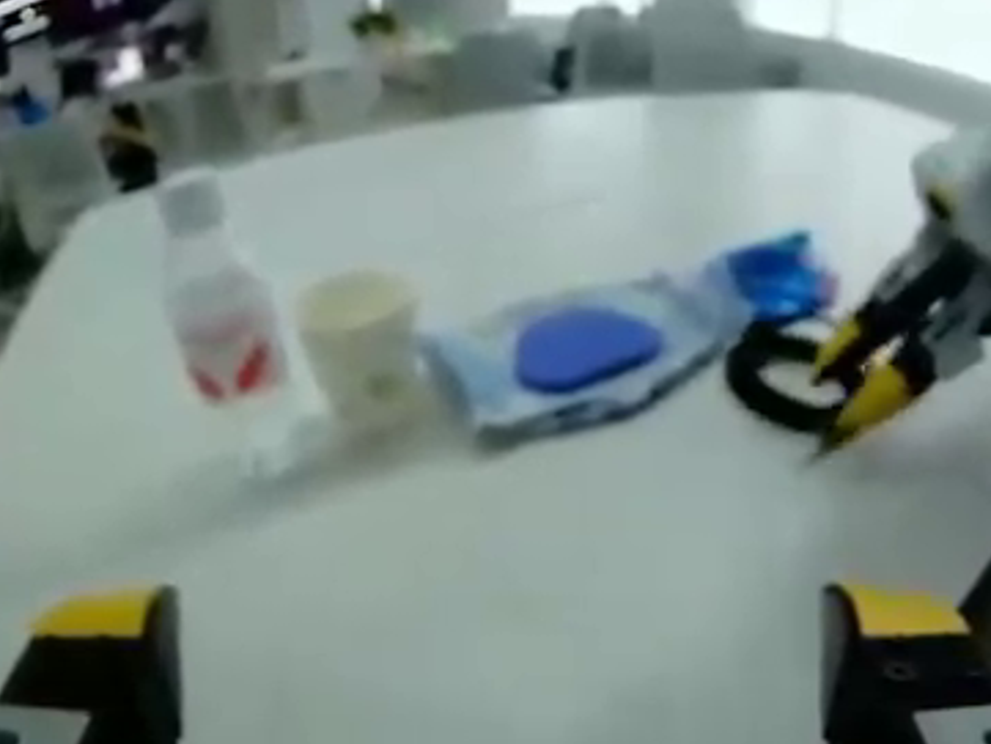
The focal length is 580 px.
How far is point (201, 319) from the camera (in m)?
0.26
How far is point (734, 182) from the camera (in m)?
0.75
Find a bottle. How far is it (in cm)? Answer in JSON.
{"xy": [223, 311], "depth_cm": 26.5}
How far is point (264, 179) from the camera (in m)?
0.87
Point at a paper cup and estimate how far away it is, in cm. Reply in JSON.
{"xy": [355, 317], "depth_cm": 30.8}
